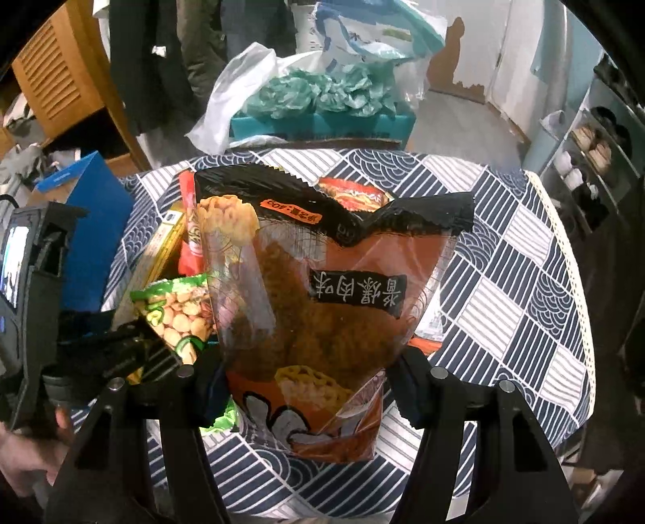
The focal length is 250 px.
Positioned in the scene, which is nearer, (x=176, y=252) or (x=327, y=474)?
(x=327, y=474)

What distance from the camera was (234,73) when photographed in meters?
0.352

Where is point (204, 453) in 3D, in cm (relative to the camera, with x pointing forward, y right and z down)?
(4.5, -2.8, 4.9)

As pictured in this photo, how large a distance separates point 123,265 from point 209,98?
37.0cm

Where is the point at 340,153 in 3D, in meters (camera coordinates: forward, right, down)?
(0.294, 0.035, -0.137)

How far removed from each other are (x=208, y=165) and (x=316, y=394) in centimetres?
31.3

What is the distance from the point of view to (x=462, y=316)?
0.219m

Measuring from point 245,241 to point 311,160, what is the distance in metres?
0.250

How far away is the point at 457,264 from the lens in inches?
9.68

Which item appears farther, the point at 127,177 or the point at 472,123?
the point at 472,123

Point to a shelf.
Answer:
[588, 161]

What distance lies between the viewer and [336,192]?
23.4 centimetres

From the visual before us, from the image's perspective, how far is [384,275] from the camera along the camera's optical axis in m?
0.072

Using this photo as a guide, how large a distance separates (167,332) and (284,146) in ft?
1.251

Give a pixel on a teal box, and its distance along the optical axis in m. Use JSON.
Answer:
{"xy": [322, 120], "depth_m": 0.382}

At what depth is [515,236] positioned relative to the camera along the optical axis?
250 mm

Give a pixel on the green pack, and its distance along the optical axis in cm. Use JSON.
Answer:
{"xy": [181, 310], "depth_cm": 15.9}

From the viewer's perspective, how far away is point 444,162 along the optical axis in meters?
0.289

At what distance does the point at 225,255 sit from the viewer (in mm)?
78
